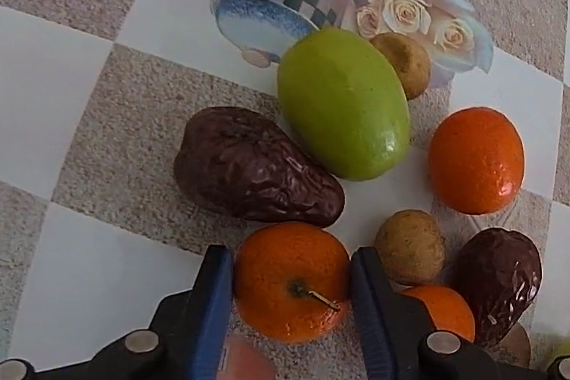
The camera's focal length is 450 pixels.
Is the 10 mm opening of the gripper wide enough for the wrinkled dark-brown fruit at <236, 162>?
no
Answer down or up: on screen, which way is the wrinkled dark-brown fruit at <236, 162> from the green fruit at <341, 93>?
down
is a 50 mm opening between the fingers wide enough for the green fruit at <341, 93>?
yes
The wrinkled dark-brown fruit at <236, 162> doesn't move. Which way, right or left, does the small tan fruit at <409, 240> need to travel in the image to reach it?
left
Direction check: does moving the wrinkled dark-brown fruit at <236, 162> to the orange at <477, 149> mean going left or right in the image?
right
